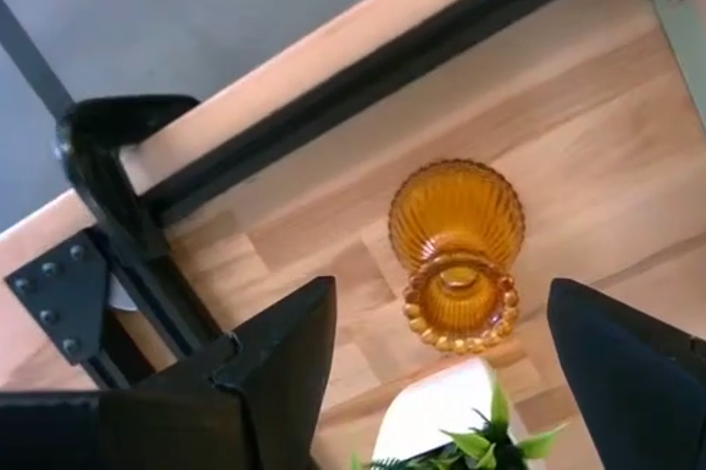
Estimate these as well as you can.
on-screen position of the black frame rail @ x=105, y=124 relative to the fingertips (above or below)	above
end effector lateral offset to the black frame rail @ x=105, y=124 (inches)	6.1 left
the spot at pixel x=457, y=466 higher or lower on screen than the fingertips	lower
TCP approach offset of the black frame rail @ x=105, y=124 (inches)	5.1
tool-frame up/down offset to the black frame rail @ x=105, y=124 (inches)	0.8 up
